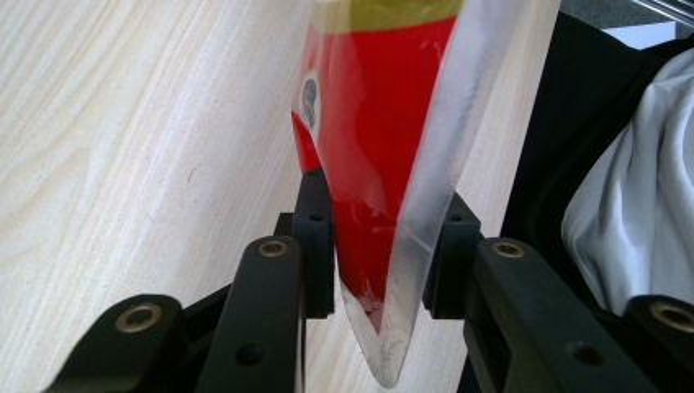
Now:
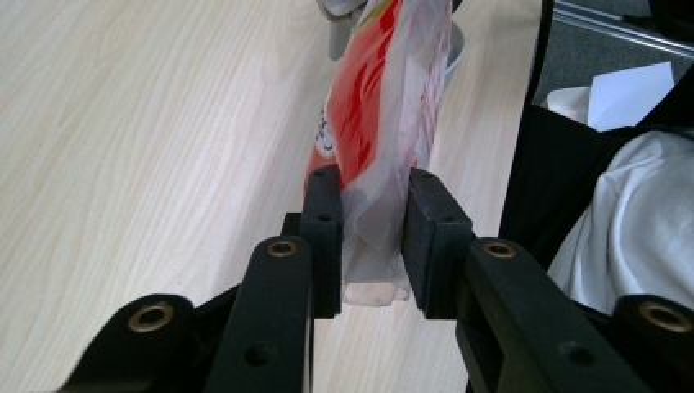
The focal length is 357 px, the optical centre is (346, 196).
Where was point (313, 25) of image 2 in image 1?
out of view
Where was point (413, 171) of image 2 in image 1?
moved
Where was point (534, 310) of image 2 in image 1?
on the gripper
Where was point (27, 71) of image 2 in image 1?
out of view
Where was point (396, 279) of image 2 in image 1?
moved
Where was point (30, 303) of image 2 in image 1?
out of view
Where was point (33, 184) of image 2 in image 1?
out of view
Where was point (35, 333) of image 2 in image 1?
out of view
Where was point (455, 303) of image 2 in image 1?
on the gripper
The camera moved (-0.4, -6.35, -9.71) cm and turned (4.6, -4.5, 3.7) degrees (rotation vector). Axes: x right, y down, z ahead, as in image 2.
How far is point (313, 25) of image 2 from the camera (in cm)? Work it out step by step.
Same point in image 1: out of view, so can't triangulate
Depth by eye: about 38.3 cm
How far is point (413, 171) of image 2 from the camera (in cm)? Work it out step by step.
Same point in image 1: it moved, so can't triangulate
Depth by eye: about 11.7 cm
